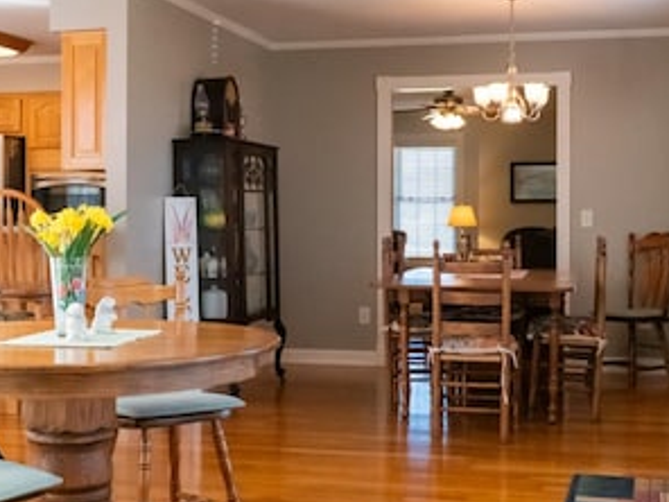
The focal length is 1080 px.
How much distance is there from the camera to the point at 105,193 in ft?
19.1

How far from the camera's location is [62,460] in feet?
9.58

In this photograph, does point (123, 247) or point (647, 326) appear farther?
point (647, 326)

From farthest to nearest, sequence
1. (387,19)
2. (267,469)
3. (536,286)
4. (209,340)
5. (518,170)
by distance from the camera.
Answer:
(518,170), (387,19), (536,286), (267,469), (209,340)

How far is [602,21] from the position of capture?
7.15 m

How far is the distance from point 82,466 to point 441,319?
3.02m

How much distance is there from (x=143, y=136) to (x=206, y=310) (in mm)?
1153

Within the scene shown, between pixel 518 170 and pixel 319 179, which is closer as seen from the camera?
pixel 319 179

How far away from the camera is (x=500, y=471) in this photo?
182 inches

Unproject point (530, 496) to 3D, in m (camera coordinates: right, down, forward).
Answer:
(0.75, 0.94, 4.20)

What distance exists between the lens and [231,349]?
9.25 ft

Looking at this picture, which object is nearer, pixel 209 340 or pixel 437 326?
pixel 209 340

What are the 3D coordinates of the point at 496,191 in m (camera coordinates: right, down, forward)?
(1.74, -0.65, 11.65)

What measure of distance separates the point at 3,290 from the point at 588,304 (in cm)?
422

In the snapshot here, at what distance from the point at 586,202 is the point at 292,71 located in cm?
236

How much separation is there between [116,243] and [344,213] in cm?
264

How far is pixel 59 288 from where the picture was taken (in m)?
3.08

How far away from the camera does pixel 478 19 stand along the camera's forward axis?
278 inches

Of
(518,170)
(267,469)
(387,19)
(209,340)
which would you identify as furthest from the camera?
(518,170)

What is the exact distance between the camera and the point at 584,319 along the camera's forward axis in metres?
6.32

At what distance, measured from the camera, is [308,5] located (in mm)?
6579

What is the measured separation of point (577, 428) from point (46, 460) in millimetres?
3327

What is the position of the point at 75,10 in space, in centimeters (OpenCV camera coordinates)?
(-141, -131, 582)
